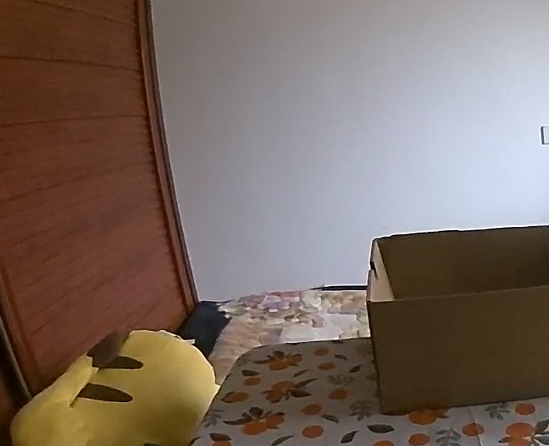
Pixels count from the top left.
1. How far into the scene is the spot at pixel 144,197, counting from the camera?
1.26 m.
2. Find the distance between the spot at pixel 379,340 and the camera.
0.43 m.
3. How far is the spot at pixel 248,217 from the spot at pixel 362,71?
0.87 m.
